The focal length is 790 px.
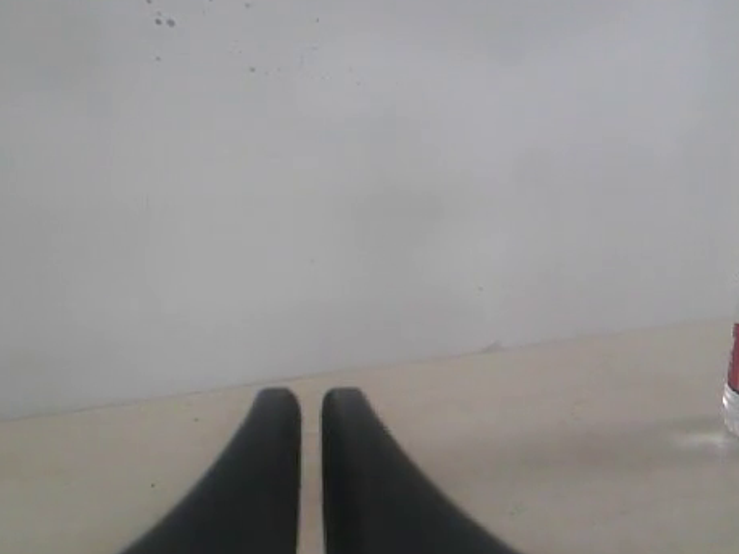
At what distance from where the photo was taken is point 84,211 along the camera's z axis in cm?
60.2

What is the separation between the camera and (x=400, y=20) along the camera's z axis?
0.629 m

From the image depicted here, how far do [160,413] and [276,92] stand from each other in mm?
280

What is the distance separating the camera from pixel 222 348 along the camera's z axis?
0.682 meters

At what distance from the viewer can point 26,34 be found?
21.49 inches

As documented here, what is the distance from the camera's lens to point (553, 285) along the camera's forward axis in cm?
77.0

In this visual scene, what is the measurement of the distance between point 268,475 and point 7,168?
559 mm

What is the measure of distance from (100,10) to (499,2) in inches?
12.37

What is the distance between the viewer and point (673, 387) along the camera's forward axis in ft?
2.323

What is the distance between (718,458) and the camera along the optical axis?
0.594 metres

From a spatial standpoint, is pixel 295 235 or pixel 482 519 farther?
pixel 295 235

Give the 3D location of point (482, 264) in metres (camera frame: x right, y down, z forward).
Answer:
(0.103, -0.011, 0.736)

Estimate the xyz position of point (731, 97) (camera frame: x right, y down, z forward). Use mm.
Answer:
(332, -165, 757)

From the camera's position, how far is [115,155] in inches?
23.39

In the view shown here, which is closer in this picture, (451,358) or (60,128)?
(60,128)

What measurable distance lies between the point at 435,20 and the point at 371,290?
0.770 feet

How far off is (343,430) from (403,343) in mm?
640

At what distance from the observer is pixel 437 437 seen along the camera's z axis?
0.619 metres

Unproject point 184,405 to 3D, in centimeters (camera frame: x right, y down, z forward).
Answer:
(-15.7, 10.9, 66.6)

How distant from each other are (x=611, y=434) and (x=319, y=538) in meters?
0.578
